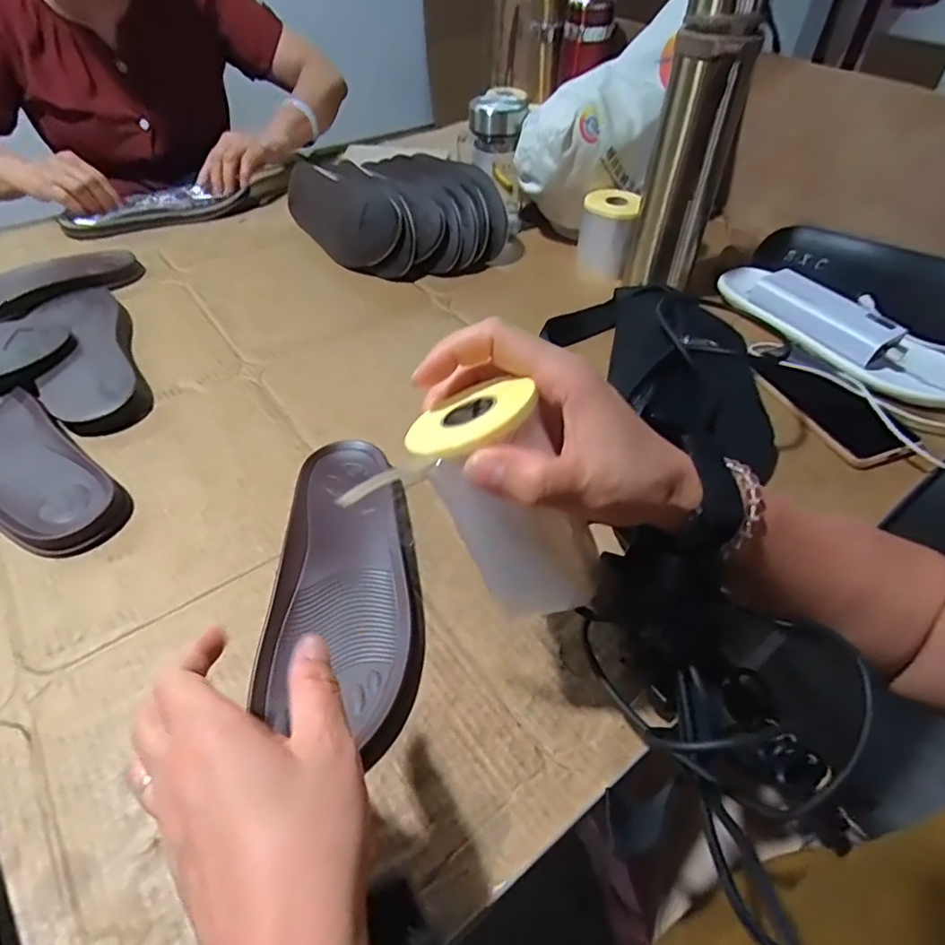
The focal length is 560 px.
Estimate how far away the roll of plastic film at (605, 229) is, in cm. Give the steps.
Opposite edges: (615, 188), (601, 282)
True span: about 12.0 cm
Apparent span = sqrt((615 - 601)^2 + (282 - 188)^2) = 95 px
Depth = focal length * true span / apparent span = 560 * 12.0 / 95 = 70.7 cm
